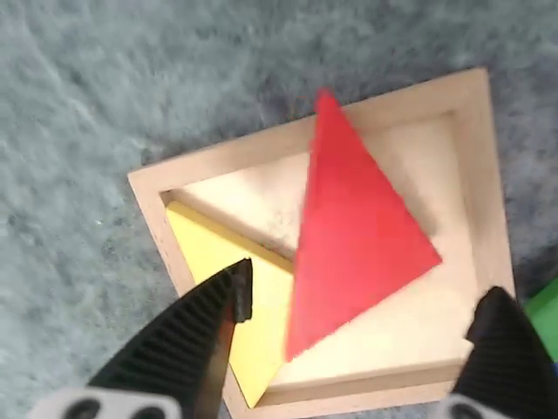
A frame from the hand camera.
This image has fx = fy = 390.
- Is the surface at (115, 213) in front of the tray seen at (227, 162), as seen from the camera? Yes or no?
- No
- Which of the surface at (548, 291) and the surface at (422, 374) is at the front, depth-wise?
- The surface at (548, 291)
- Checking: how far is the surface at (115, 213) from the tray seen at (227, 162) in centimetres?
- 6.0 centimetres
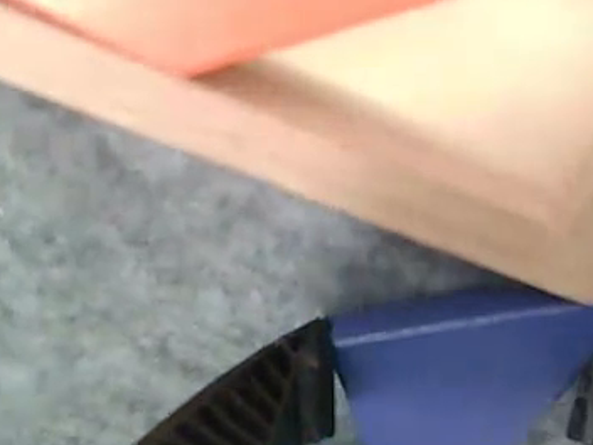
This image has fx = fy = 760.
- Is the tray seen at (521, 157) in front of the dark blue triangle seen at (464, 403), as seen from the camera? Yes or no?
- Yes
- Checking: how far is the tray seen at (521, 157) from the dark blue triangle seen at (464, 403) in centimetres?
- 4.5 centimetres
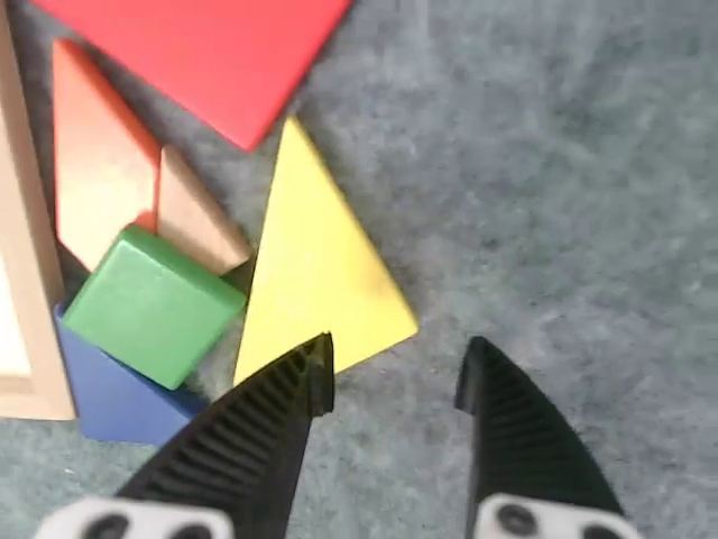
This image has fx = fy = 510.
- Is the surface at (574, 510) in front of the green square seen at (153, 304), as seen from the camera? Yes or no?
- Yes
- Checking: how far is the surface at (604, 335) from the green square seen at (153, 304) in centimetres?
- 13.4 centimetres
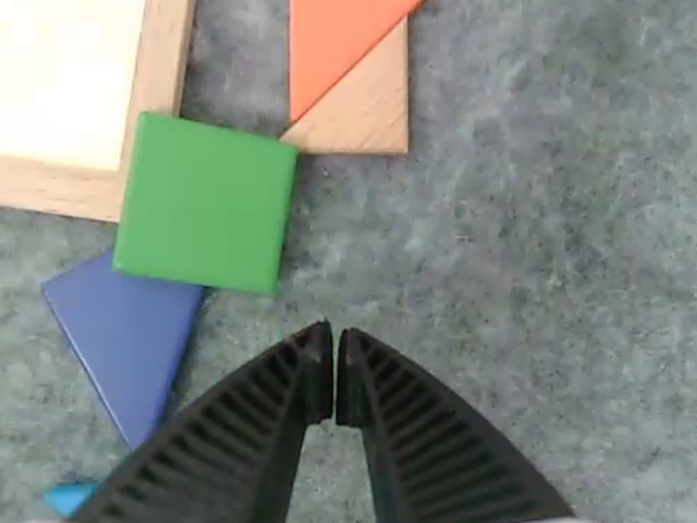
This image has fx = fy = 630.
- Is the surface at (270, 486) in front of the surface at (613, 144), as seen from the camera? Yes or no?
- Yes
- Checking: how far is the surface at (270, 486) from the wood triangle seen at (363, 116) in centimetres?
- 9.5 centimetres
